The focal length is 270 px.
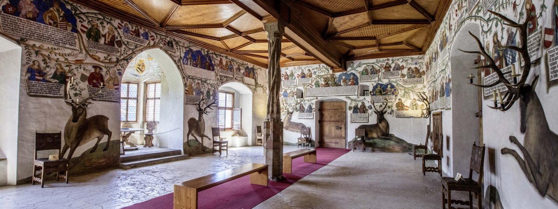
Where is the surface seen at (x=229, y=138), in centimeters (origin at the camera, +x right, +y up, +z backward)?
(-207, -143, -1161)

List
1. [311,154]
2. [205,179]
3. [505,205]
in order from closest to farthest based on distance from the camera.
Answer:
1. [505,205]
2. [205,179]
3. [311,154]

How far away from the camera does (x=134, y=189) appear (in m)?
4.74

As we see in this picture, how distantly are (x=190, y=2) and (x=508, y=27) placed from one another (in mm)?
5421

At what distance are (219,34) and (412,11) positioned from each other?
5192mm

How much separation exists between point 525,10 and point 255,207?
3.67 meters

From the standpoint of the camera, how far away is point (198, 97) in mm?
8945

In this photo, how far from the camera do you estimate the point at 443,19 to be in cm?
624

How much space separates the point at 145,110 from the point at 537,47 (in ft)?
37.4

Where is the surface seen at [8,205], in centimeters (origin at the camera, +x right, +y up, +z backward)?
(-376, -140, -381)

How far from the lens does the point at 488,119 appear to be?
3334 mm

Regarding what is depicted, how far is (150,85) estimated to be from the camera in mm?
10969

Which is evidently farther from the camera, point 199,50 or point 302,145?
point 302,145

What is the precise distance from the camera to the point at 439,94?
6.68m

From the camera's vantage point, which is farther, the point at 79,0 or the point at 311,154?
the point at 311,154

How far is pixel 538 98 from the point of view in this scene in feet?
7.17

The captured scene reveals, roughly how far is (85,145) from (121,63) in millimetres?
2073

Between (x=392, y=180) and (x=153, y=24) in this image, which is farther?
(x=153, y=24)

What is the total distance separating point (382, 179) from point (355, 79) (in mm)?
6011

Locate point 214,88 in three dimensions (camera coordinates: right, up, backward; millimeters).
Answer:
(-2239, 569, -9562)

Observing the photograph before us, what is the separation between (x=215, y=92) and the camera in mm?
9594

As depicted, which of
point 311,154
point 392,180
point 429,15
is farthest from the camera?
point 311,154

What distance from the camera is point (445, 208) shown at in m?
3.95
